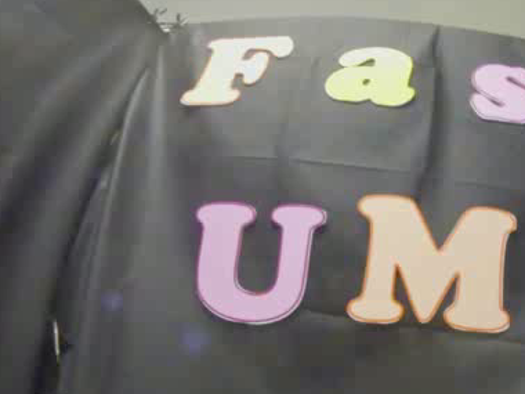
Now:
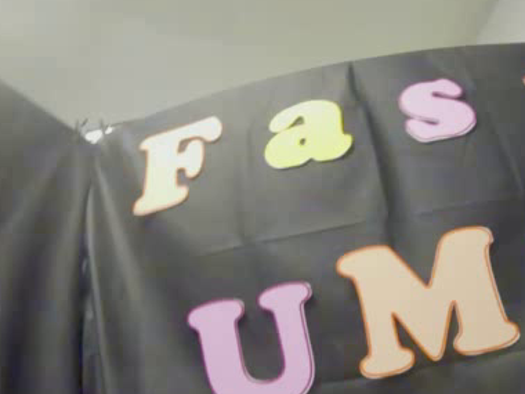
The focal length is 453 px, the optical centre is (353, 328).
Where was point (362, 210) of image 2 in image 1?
[401, 161]
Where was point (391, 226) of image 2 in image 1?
[424, 184]
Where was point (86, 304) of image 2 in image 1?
[103, 173]
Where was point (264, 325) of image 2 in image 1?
[269, 238]
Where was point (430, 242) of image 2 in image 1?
[455, 210]
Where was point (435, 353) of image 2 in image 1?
[424, 315]
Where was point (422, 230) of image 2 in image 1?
[452, 196]
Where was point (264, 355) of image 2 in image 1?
[259, 267]
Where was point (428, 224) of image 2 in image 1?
[460, 194]
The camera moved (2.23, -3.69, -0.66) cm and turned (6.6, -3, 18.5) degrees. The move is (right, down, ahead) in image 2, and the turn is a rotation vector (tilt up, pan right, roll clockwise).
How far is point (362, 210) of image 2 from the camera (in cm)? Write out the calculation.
Match in image 1: (401, 161)
Lens distortion: too large to triangulate
Estimated depth ≈ 108.7 cm
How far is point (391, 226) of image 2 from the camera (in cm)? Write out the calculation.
Match in image 1: (424, 184)
Lens distortion: too large to triangulate
Estimated depth ≈ 107.4 cm
